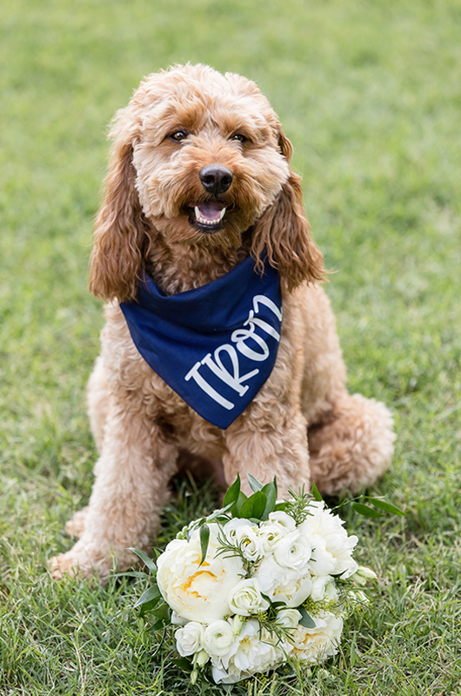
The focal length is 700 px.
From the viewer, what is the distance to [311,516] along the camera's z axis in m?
2.48

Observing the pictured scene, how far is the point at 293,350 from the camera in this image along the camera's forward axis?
2.95m

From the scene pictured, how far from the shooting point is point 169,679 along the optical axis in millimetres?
2570

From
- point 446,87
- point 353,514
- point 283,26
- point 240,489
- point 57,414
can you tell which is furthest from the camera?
point 283,26

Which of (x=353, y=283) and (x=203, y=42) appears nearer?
(x=353, y=283)

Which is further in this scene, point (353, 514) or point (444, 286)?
point (444, 286)

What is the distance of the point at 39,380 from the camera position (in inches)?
171

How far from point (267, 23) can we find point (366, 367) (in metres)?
6.88

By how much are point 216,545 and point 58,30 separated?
338 inches

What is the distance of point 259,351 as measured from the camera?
9.18ft

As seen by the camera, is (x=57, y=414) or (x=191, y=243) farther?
(x=57, y=414)

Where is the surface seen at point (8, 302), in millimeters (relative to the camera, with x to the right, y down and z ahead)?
(-1579, -324, 4953)

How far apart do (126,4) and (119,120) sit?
8015mm

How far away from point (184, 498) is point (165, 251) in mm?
1250

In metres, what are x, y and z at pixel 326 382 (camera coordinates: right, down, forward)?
(0.47, 0.17, 3.42)

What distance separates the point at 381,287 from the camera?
5.12 m

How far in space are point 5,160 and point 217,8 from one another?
4712 mm

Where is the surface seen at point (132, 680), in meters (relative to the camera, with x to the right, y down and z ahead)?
(-0.35, 1.18, 2.47)

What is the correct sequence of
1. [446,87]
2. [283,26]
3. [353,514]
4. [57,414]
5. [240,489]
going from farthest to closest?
[283,26] > [446,87] > [57,414] > [353,514] > [240,489]

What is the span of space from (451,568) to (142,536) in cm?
136

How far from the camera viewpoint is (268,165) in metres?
2.71

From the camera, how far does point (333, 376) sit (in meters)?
3.49

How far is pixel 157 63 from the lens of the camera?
847 centimetres
